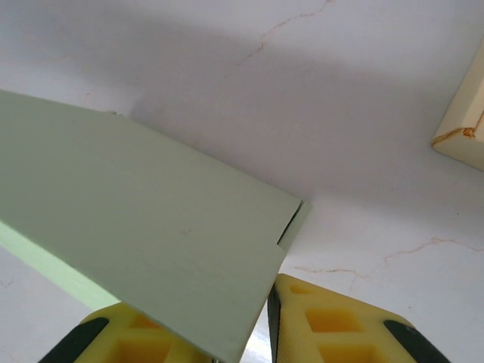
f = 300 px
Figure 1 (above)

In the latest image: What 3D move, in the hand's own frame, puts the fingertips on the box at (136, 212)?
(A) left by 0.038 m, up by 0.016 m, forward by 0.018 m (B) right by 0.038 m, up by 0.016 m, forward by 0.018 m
(A)

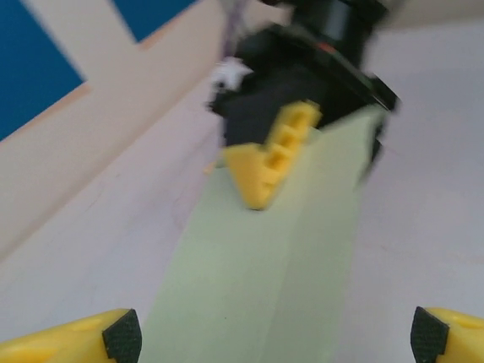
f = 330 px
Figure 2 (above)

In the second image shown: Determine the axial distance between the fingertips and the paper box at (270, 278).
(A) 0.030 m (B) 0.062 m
(B)

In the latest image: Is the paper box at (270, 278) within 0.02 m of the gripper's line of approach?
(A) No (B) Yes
(A)

